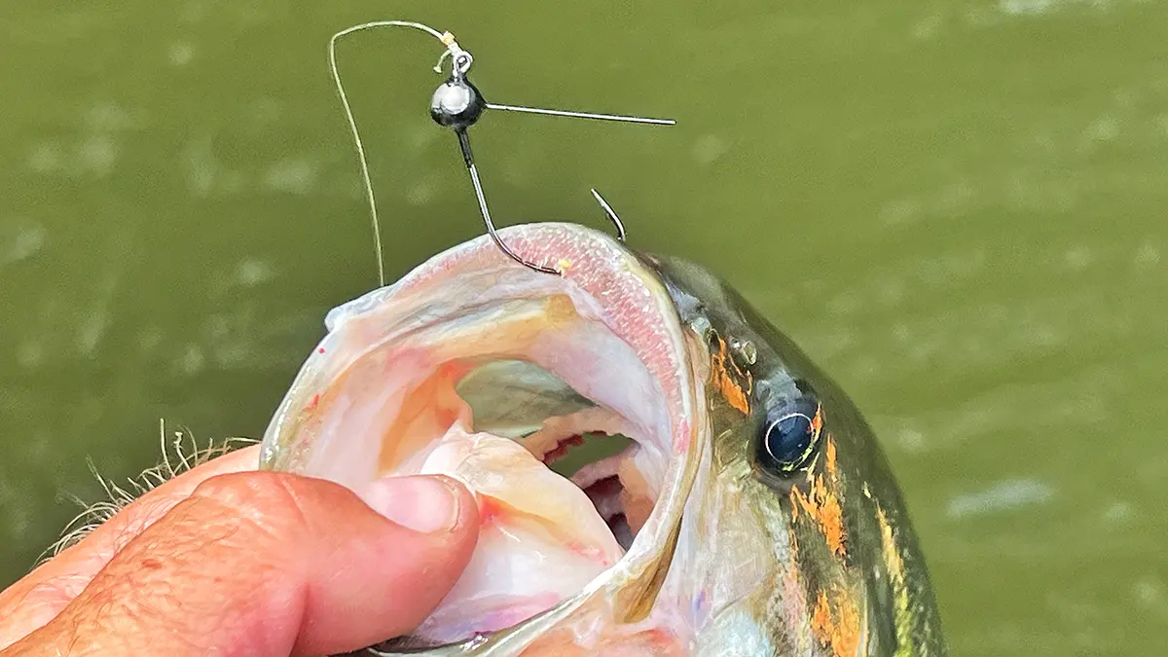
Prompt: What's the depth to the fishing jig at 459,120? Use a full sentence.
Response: The distance between the lens and the fishing jig at 459,120 is 204 mm.

